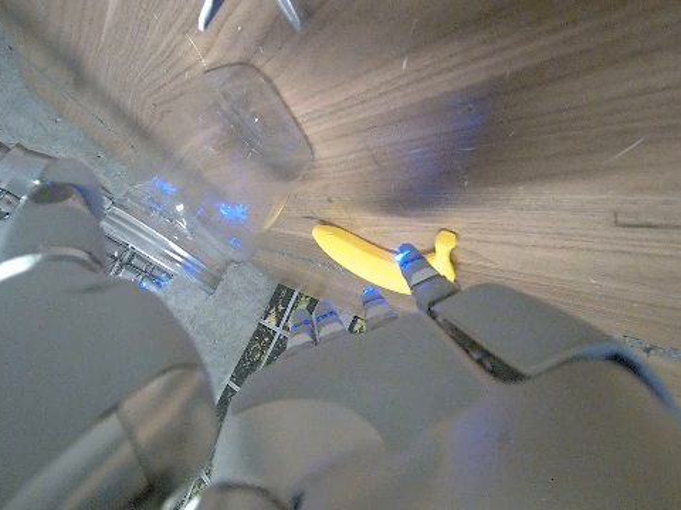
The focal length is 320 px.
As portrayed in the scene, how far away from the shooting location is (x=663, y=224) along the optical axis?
0.151 metres

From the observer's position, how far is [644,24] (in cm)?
10.1

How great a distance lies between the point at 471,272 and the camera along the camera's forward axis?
0.283m

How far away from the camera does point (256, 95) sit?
21.5 cm

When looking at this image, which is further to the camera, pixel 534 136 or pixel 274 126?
pixel 274 126

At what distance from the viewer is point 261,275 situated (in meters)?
1.014

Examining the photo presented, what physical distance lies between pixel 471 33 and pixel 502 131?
0.148 feet

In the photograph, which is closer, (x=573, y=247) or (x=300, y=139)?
(x=573, y=247)

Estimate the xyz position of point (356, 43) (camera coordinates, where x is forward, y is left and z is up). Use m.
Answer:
(0.154, -0.007, 0.093)

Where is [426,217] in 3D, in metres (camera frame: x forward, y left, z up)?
(0.248, -0.065, 0.026)

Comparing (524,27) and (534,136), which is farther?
(534,136)

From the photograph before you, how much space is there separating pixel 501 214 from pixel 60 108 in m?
0.833

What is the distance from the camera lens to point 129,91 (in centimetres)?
35.4

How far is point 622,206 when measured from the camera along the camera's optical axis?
15.4cm

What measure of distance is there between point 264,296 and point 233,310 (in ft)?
0.358

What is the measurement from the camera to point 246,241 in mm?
218

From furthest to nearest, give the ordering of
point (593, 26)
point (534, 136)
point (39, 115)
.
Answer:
1. point (39, 115)
2. point (534, 136)
3. point (593, 26)

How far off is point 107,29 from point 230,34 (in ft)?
0.530

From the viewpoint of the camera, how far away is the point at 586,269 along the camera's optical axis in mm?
203

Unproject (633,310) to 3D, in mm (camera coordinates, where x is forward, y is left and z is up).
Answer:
(212, -186, -33)

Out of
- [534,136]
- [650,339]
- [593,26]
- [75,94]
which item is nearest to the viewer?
[593,26]

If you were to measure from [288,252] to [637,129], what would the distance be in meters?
0.513

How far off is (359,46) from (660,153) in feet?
0.422
